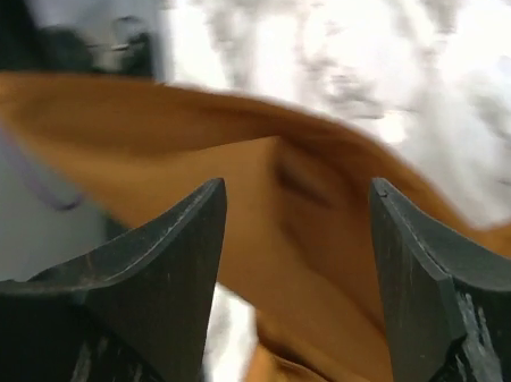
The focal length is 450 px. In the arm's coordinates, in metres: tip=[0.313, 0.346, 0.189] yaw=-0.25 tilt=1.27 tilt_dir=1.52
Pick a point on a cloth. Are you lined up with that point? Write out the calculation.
Cloth: at (137, 142)
Spot straight below the gripper: (449, 234)
Offset right in the image ~ -0.078 m
Offset up in the image ~ 0.029 m
Image right, in the arm's axes = (cos(yaw), sin(yaw)) = (cos(-0.25), sin(-0.25)) = (0.969, -0.247)
Image up, in the arm's axes = (-sin(yaw), cos(yaw)) = (0.247, 0.969)
Move = offset right * image right + offset up * image up = -0.078 * (0.969, -0.247) + 0.029 * (0.247, 0.969) = (-0.068, 0.047) m
Goal = tip + move = (0.313, 0.346) + (-0.068, 0.047) = (0.245, 0.393) m
Length of the move = sqrt((-0.068)**2 + 0.047**2) = 0.083 m
Lined up (within 0.02 m)? 0.083 >= 0.02, so no
